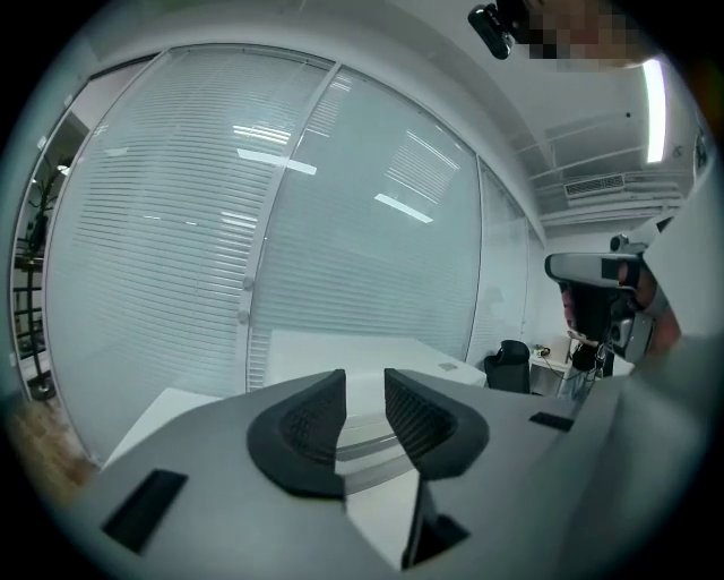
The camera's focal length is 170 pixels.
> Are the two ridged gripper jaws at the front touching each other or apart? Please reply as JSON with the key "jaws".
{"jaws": "apart"}
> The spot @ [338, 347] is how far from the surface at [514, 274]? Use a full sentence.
Measured point to point, the surface at [514, 274] and the spot @ [338, 347] are 1.549 m apart.
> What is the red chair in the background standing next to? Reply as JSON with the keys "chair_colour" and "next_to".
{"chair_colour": "black, not red", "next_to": "a white desk"}
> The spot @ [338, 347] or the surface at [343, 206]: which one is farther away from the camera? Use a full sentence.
Ranking the spot @ [338, 347] and the surface at [343, 206] by depth, the farther comes out as the surface at [343, 206].
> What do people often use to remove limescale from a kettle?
Vinegar or citric acid
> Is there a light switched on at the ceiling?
Yes, a long bright light is glowing on the ceiling at the upper right.
